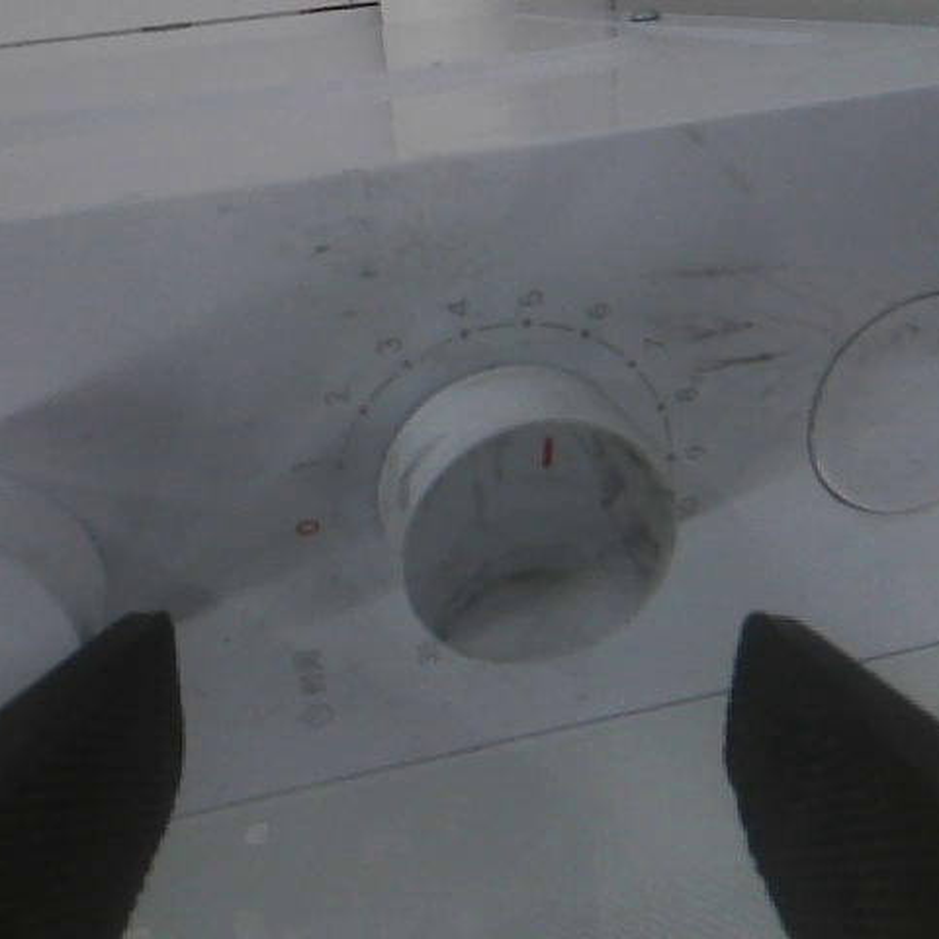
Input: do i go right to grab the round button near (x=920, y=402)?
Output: yes
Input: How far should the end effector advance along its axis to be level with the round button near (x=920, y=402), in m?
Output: approximately 0.035 meters
